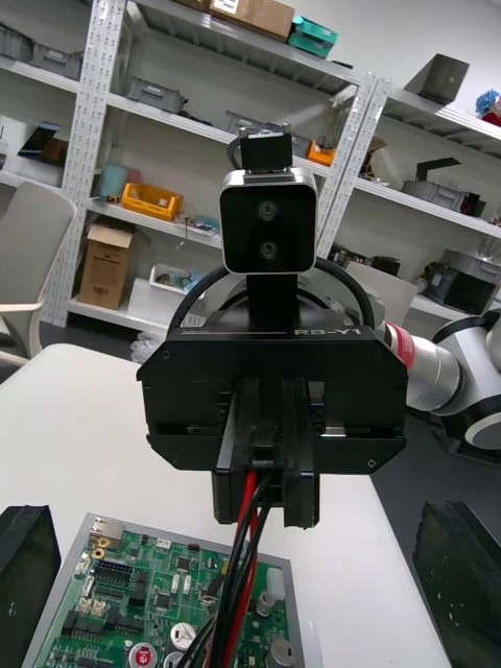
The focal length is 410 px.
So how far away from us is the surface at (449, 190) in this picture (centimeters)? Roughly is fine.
About 257 centimeters

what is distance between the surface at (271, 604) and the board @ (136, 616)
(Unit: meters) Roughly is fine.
About 0.10 meters

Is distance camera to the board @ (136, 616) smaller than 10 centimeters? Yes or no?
No

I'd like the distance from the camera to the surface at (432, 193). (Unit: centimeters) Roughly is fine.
About 256 centimeters

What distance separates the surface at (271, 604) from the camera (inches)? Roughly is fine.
About 12 inches

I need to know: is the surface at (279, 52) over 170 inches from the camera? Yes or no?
No

